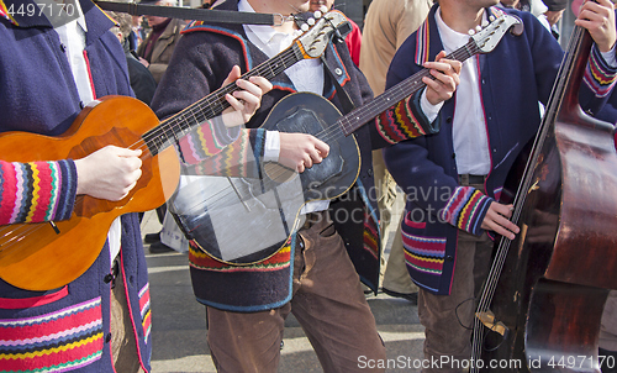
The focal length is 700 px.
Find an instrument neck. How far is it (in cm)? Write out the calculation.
Pixel: (214, 103)
Opposite edges: (147, 145), (299, 48)
Apparent span = √((299 - 147)² + (145 - 48)²) = 180 px
Actual span ≈ 38.7 cm
Distance from the camera = focal length · actual span / apparent span = 700 · 38.7 / 180 = 150.5 cm
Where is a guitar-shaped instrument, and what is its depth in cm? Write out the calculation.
Pixel: (284, 190)
Opposite edges: (195, 242), (509, 15)
Apparent span = √((509 - 195)² + (242 - 15)²) = 387 px
Actual span ≈ 88.3 cm
Distance from the camera = focal length · actual span / apparent span = 700 · 88.3 / 387 = 159.7 cm
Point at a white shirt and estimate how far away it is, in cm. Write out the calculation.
Pixel: (467, 109)
Opposite edges: (439, 10), (478, 174)
Apparent span = √((478 - 439)² + (174 - 10)²) = 169 px
Actual span ≈ 44.2 cm
Distance from the camera = focal length · actual span / apparent span = 700 · 44.2 / 169 = 183.1 cm
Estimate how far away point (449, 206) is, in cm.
175.2
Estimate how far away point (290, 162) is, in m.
1.587
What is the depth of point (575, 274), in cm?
145.3
